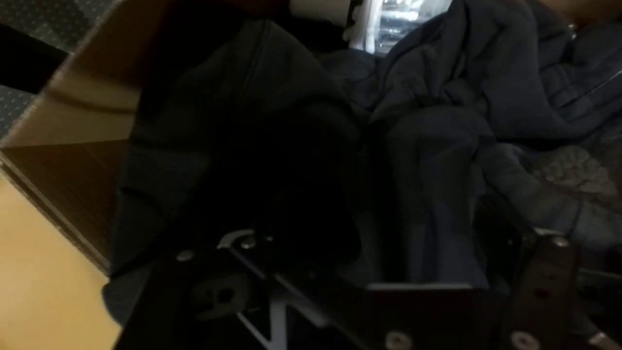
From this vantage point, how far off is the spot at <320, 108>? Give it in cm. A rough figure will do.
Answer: 25 centimetres.
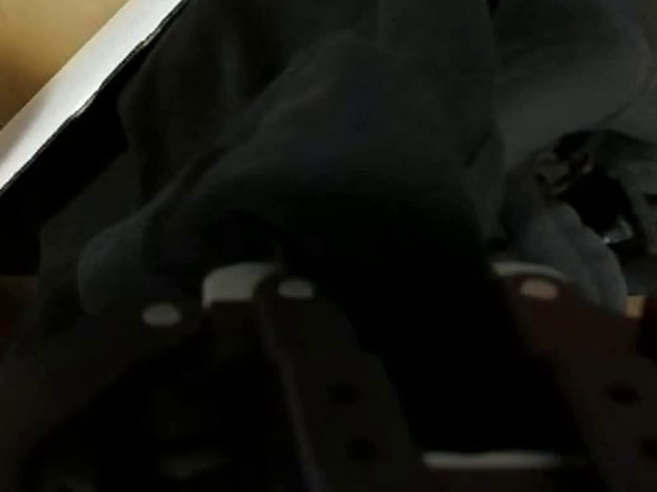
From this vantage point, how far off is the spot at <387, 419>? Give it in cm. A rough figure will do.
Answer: 10 centimetres.
